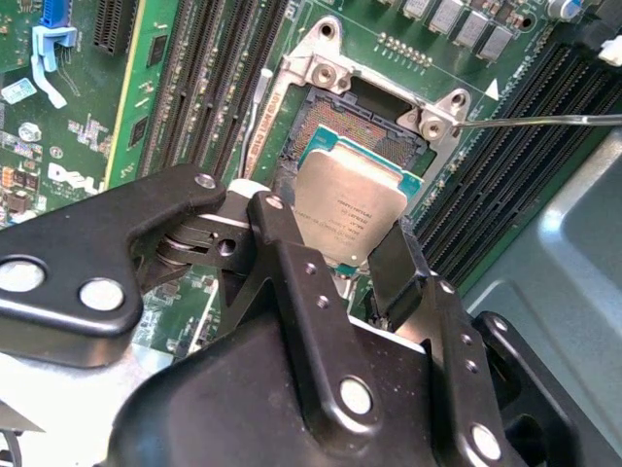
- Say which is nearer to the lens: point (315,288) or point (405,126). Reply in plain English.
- It's point (315,288).
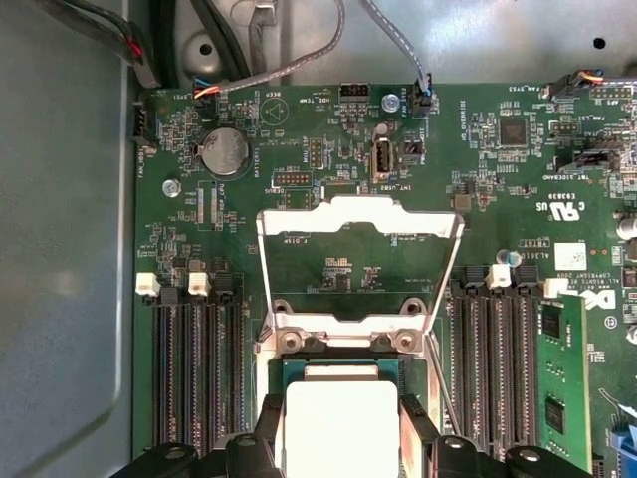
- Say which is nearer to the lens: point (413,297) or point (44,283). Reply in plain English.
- It's point (44,283).
